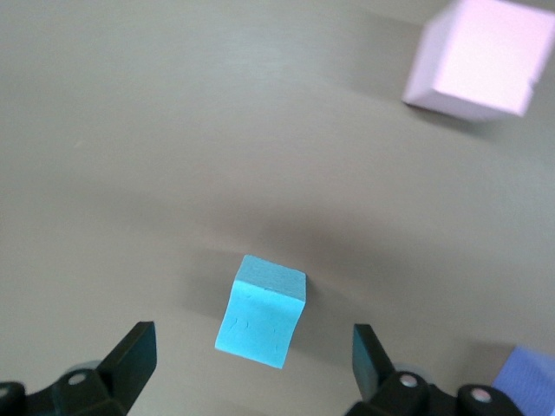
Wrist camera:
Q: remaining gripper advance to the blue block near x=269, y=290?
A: 3.8 in
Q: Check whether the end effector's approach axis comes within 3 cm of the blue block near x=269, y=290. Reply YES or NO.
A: YES
